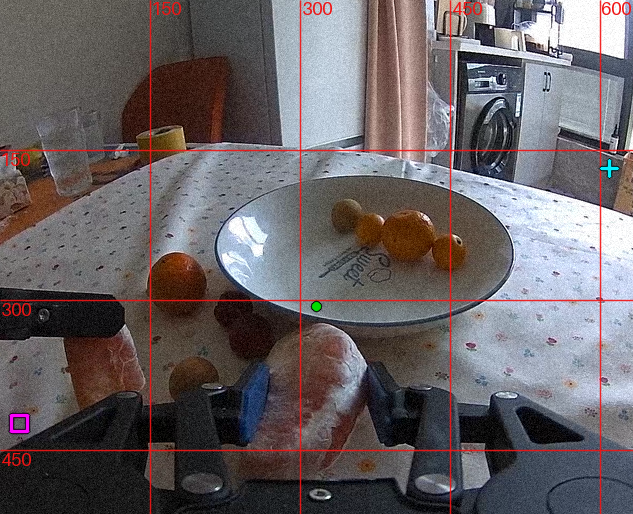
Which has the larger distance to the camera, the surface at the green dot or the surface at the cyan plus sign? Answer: surface at the cyan plus sign
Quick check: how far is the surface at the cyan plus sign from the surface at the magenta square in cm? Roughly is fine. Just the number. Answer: 285
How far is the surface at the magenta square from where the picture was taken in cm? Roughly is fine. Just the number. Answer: 17
